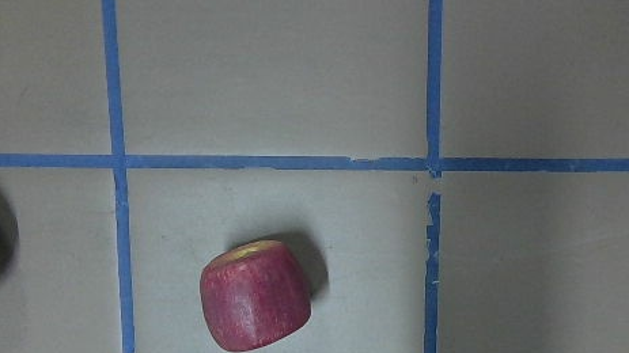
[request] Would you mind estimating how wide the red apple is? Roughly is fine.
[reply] 8 centimetres
